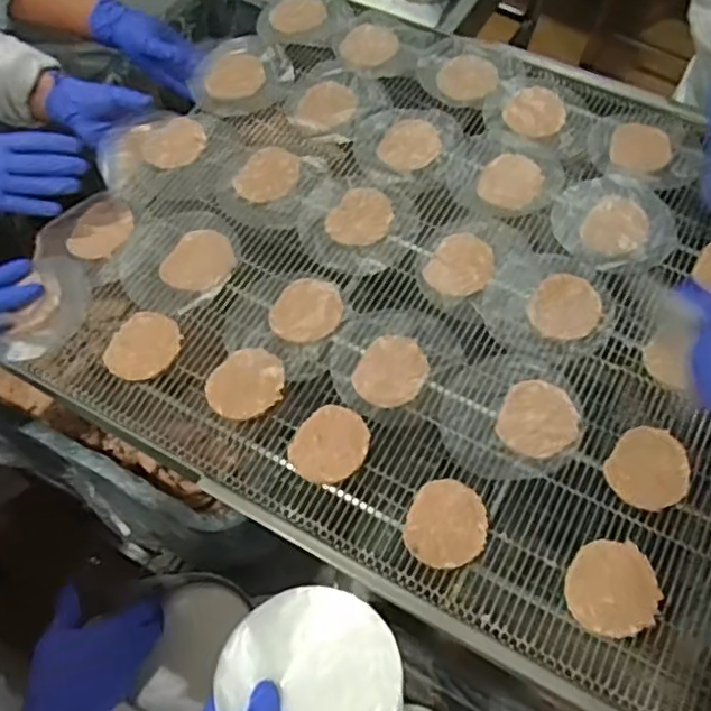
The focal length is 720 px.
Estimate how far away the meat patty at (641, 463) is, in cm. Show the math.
Endpoints: (602, 468), (690, 468)
Actual span: about 7.4 cm
Span in the image = 690 - 602 = 88 px
Distance from the camera = focal length * actual span / span in the image = 720 * 7.4 / 88 = 60.5 cm
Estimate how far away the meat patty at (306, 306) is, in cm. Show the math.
Endpoints: (269, 311), (344, 311)
Actual span: about 7.2 cm
Span in the image = 344 - 269 = 75 px
Distance from the camera = focal length * actual span / span in the image = 720 * 7.2 / 75 = 69.1 cm
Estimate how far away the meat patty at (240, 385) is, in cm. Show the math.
Endpoints: (205, 384), (284, 384)
Actual span: about 7.2 cm
Span in the image = 284 - 205 = 79 px
Distance from the camera = focal length * actual span / span in the image = 720 * 7.2 / 79 = 65.6 cm
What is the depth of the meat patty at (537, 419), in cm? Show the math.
Endpoints: (496, 420), (580, 420)
Actual span: about 7.4 cm
Span in the image = 580 - 496 = 84 px
Distance from the camera = focal length * actual span / span in the image = 720 * 7.4 / 84 = 63.4 cm
